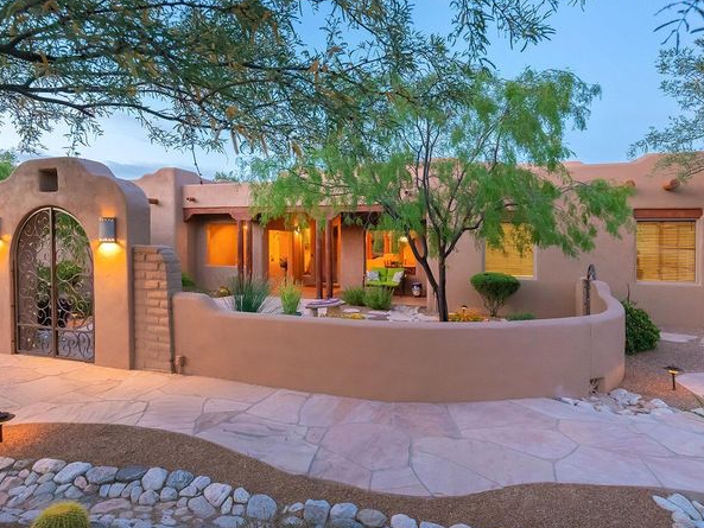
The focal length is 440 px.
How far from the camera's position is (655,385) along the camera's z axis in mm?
6394

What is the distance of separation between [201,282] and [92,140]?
1115 centimetres

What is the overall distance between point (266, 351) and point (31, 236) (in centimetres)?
444

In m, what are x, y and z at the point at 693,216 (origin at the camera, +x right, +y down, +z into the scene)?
(7.53, -1.05, 9.96)

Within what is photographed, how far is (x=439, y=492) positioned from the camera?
328cm

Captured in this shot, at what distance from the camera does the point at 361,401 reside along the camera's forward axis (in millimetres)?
5042

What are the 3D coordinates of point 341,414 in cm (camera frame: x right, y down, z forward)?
(-12, 161, 467)

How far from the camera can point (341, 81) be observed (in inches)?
139

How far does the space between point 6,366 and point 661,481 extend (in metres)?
7.92

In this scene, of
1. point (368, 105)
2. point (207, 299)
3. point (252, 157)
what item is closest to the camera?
point (368, 105)

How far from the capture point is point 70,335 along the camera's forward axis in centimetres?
653

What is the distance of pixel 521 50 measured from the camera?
10.4ft

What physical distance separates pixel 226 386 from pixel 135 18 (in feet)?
13.7

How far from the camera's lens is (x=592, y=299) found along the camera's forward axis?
860cm

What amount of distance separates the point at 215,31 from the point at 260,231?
38.4ft

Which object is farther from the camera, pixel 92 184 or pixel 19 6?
pixel 92 184

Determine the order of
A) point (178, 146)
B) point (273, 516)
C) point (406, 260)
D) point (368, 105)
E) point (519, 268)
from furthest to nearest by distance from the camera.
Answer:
point (406, 260) → point (519, 268) → point (178, 146) → point (368, 105) → point (273, 516)

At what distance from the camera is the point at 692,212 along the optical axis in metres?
9.95

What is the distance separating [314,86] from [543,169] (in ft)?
19.7

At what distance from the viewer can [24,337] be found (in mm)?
6766

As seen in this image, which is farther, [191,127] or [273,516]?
[191,127]

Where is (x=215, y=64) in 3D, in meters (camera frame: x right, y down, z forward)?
(-0.96, -1.40, 3.00)
